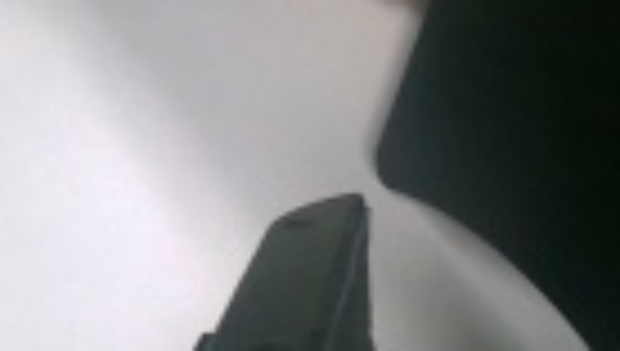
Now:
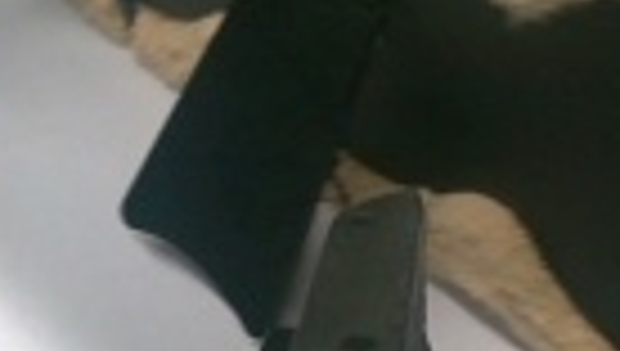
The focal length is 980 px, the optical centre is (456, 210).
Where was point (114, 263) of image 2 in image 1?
hidden
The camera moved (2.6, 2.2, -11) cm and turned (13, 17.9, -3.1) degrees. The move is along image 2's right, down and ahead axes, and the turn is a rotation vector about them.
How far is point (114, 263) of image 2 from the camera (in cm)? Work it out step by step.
Same point in image 1: hidden, so can't triangulate
Depth ≈ 22.4 cm
